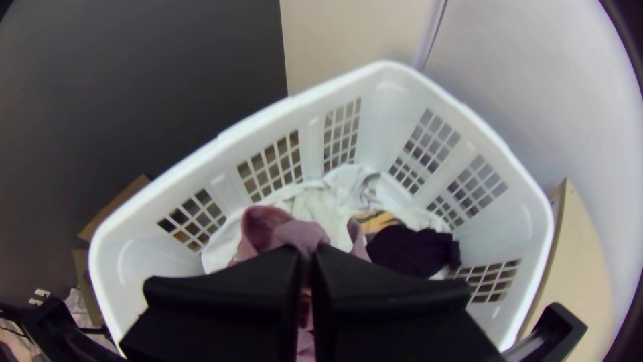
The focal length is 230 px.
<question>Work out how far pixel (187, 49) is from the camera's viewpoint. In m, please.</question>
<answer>approx. 0.585 m</answer>
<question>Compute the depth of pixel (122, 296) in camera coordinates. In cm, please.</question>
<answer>approx. 18.6 cm</answer>
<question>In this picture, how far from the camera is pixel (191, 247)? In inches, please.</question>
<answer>approx. 12.7 in</answer>
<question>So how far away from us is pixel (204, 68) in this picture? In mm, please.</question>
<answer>approx. 681 mm</answer>
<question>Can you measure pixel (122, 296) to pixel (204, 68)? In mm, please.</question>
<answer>approx. 748 mm</answer>
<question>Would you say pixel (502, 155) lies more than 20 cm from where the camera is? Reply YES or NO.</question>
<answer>YES</answer>
